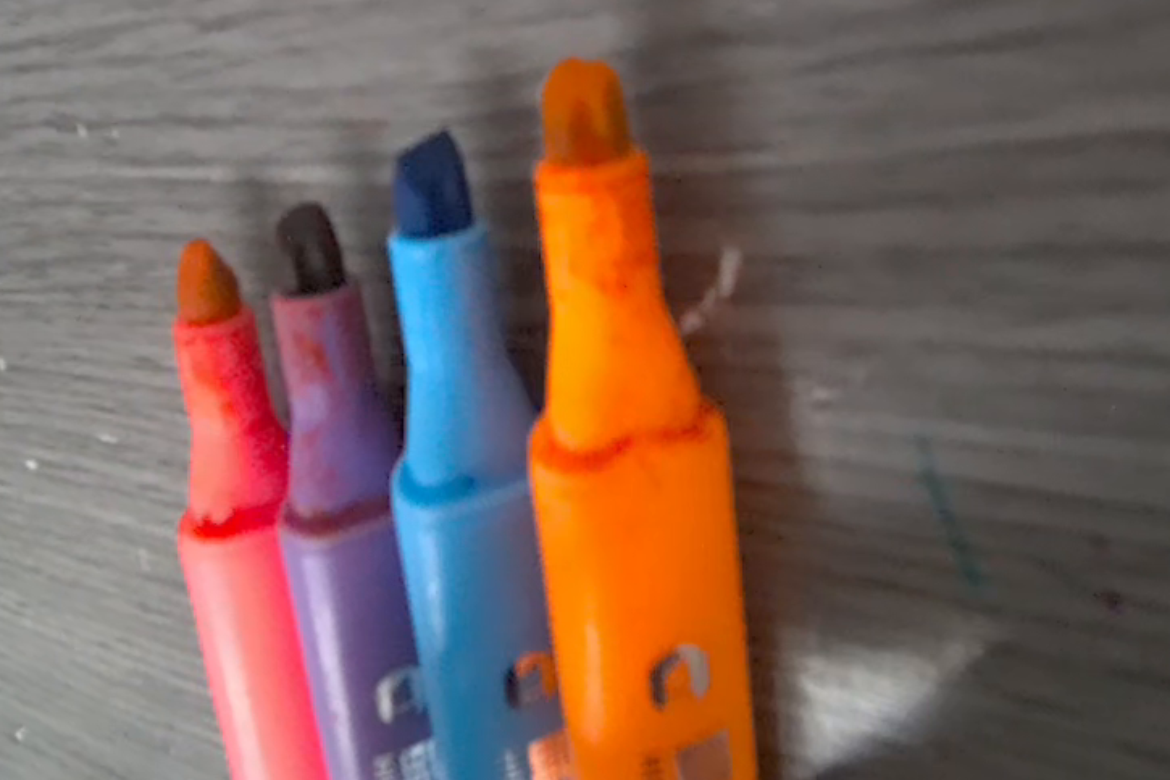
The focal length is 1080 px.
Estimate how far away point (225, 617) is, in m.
0.106
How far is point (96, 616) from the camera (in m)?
0.153
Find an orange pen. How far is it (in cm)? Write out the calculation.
Pixel: (628, 456)
Opposite edges: (555, 652), (745, 633)
Apparent span = √((745 − 555)² + (652 − 633)²) = 191 px
Physical span ≈ 1.4 cm
Distance from the camera = focal length × physical span ÷ apparent span = 1080 × 1.4 ÷ 191 = 7.9 cm
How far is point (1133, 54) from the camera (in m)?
0.063
